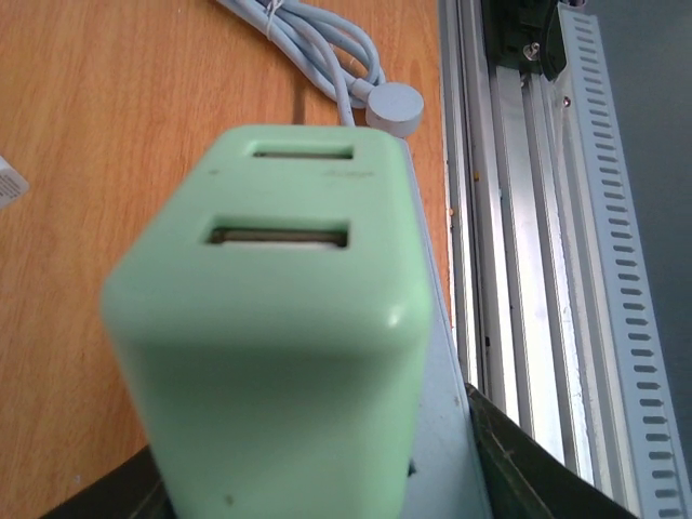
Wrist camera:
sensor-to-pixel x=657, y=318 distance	307 mm.
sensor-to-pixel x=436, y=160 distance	305 mm.
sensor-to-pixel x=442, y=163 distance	306 mm.
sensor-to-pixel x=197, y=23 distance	288 mm.
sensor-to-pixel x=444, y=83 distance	330 mm.
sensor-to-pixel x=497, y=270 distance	290 mm.
